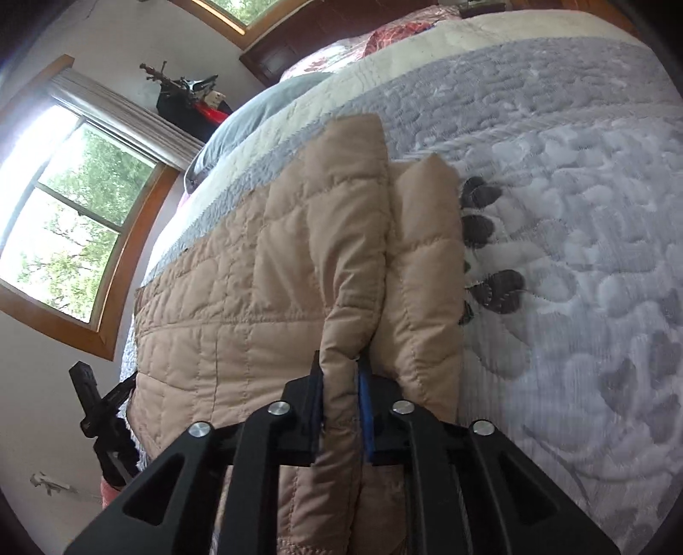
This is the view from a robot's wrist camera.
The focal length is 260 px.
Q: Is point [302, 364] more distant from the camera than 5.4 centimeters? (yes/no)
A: Yes
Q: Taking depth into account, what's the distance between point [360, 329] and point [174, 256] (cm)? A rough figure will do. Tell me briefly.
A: Between point [360, 329] and point [174, 256], the distance is 56 centimeters.
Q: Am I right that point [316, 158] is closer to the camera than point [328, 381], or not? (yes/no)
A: No
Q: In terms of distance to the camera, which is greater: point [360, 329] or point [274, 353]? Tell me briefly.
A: Of point [360, 329] and point [274, 353], the one with the larger depth is point [274, 353].
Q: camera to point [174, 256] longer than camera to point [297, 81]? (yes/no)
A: No
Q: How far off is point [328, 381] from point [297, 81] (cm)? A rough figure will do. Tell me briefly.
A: Point [297, 81] and point [328, 381] are 92 centimeters apart.
